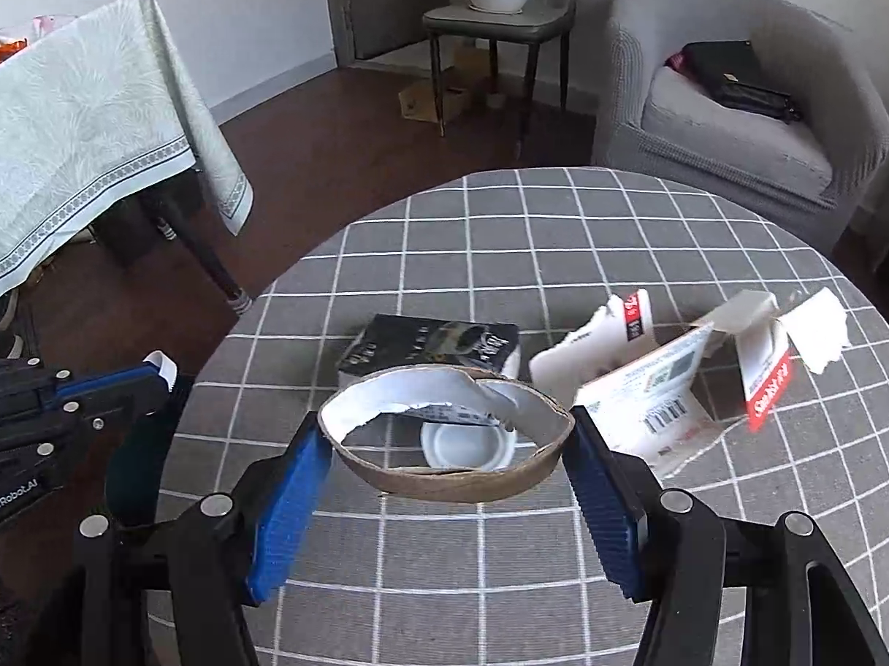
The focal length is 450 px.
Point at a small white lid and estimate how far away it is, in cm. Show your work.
Location: (448, 445)
Opposite edges: (421, 444), (514, 449)
Apparent span = √((514 − 421)² + (449 − 444)²) = 93 px
Physical span ≈ 4.0 cm
Distance from the camera = focal length × physical span / apparent span = 450 × 4.0 / 93 = 19.4 cm
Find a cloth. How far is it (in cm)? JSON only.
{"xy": [90, 116], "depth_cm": 42.7}
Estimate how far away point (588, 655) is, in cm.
12.4
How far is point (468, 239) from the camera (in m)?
0.286
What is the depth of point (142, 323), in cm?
94.4
